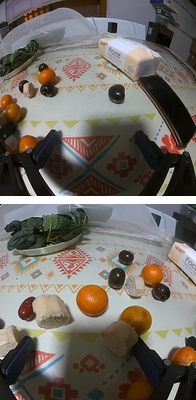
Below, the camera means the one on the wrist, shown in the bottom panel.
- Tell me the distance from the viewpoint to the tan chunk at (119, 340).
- 3.6 inches
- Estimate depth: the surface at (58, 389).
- 3.2 inches
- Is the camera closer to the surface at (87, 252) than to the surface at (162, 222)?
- yes
